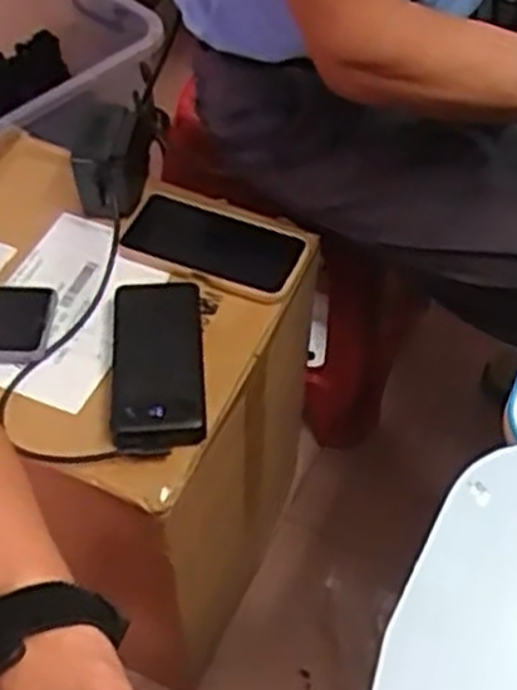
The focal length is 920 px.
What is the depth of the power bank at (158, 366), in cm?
75.4
